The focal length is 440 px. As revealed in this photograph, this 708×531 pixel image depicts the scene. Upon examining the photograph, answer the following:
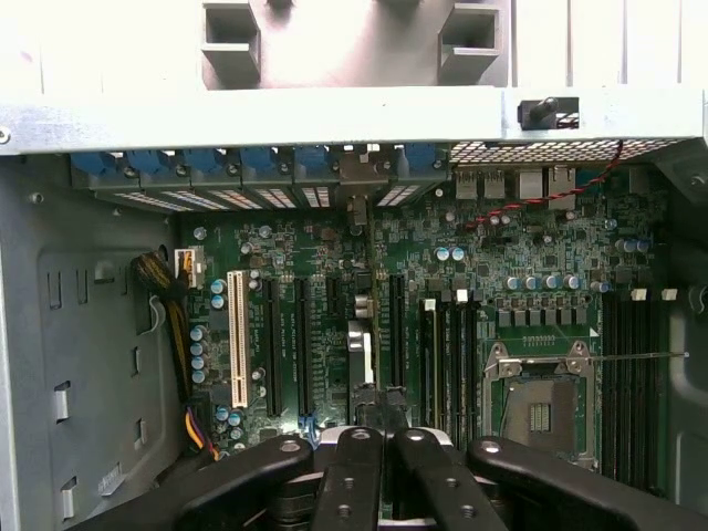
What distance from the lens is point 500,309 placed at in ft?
0.949

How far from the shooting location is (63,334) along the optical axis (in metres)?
0.166

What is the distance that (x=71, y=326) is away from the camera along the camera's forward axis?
0.172 m

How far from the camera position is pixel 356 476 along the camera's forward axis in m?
0.086

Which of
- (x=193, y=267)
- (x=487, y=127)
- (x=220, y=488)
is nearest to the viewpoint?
(x=220, y=488)

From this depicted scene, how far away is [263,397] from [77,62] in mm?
256

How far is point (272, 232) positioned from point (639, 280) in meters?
0.247

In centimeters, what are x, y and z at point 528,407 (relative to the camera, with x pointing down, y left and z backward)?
(9.2, -11.8, -29.1)

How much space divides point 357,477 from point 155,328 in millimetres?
199

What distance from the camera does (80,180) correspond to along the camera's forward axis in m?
0.170

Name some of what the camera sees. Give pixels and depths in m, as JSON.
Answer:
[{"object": "motherboard", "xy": [530, 254], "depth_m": 0.289}]

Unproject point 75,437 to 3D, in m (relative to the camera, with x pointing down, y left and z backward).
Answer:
(0.067, 0.111, -0.172)

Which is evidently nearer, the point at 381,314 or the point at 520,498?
the point at 520,498

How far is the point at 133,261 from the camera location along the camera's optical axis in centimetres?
21.6

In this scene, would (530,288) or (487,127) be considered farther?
(530,288)

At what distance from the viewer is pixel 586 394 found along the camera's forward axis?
0.960 feet

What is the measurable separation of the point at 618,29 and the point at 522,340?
0.758 feet

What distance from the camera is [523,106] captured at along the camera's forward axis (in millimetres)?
135
